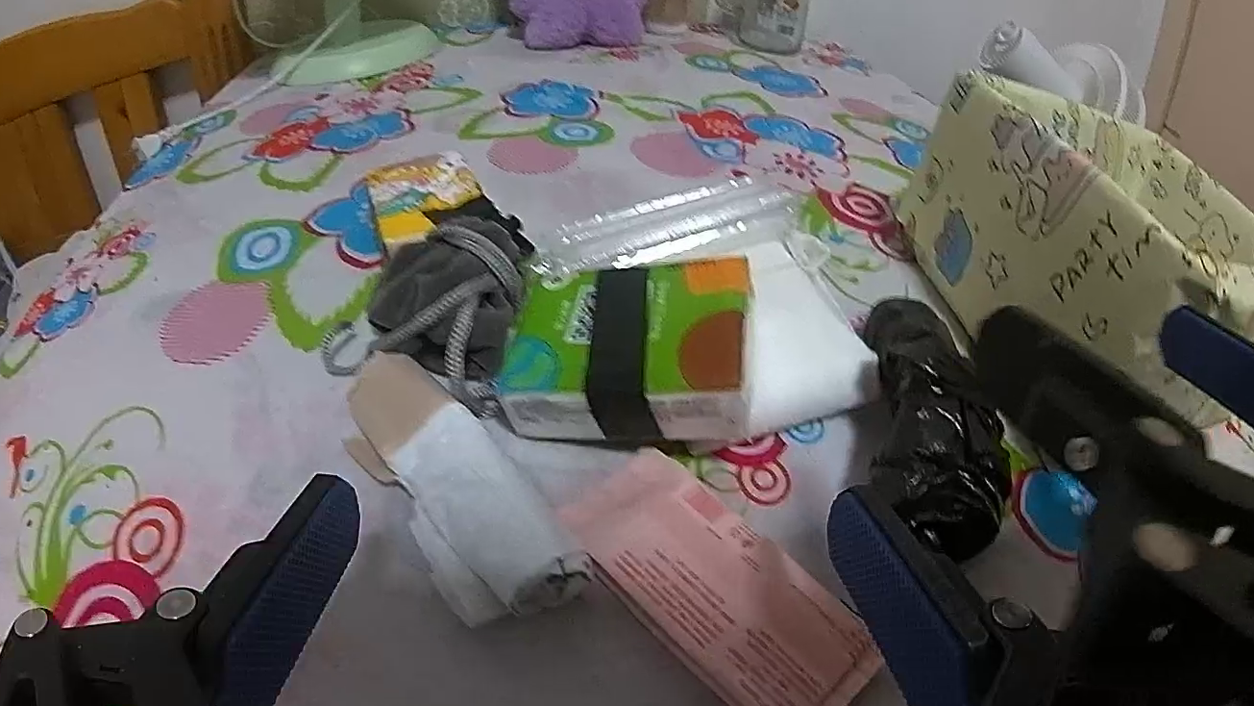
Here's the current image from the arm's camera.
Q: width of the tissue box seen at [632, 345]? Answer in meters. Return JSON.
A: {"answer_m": 0.071}
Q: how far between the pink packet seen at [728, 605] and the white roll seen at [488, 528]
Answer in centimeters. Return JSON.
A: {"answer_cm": 6.5}
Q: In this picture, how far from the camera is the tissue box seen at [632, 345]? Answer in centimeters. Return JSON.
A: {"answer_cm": 16.9}
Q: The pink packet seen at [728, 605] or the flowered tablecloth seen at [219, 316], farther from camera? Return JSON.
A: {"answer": "flowered tablecloth"}
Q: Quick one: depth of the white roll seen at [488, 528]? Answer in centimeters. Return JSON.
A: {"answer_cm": 14.5}
